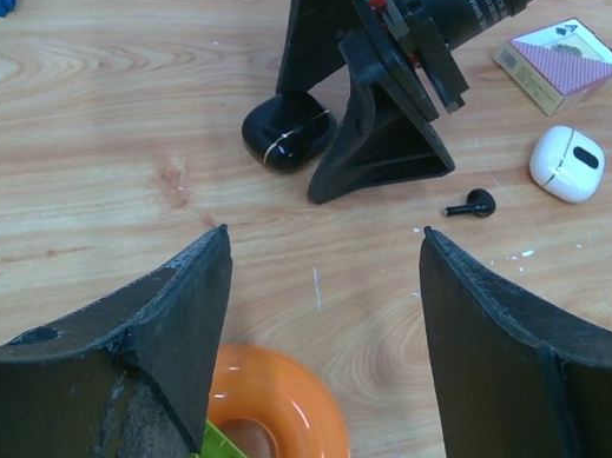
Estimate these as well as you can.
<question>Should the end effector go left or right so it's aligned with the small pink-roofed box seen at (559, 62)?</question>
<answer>right</answer>
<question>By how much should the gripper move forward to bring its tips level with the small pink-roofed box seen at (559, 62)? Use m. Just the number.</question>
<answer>0.231</answer>
